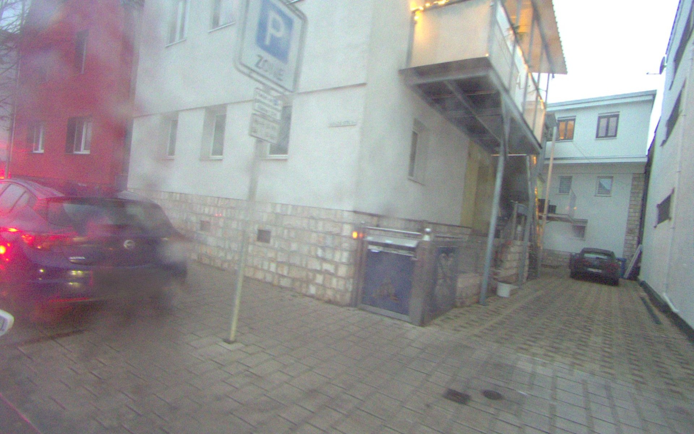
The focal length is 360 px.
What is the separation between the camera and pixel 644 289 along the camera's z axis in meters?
15.2

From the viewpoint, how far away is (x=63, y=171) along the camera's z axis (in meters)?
12.2

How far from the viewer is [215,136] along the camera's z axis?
832 centimetres

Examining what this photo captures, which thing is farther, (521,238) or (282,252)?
(521,238)

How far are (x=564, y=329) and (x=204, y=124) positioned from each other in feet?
27.3

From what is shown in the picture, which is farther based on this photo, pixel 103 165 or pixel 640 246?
pixel 640 246

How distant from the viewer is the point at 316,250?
6.06 meters

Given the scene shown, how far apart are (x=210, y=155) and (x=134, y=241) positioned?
479 centimetres

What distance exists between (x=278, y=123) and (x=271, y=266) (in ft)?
11.0

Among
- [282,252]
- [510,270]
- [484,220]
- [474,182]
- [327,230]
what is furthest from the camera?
[484,220]

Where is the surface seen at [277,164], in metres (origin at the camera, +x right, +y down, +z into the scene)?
(-0.75, -0.64, 3.80)

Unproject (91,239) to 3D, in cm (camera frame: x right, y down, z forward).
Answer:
(-257, 13, 357)

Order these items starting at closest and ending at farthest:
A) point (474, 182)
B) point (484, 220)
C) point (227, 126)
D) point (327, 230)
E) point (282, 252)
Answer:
point (327, 230), point (282, 252), point (227, 126), point (474, 182), point (484, 220)

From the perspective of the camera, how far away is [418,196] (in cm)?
742

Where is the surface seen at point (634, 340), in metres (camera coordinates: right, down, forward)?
(5.00, 1.92, 6.24)

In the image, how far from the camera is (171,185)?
8.77 m

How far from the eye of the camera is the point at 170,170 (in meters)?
8.82

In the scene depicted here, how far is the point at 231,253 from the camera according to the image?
7.31 meters

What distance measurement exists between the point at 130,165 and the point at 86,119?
12.4 ft

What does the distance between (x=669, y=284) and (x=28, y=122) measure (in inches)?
886

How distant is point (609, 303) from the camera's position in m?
10.3

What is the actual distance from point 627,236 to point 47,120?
27883mm

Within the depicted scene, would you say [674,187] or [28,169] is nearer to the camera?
[674,187]
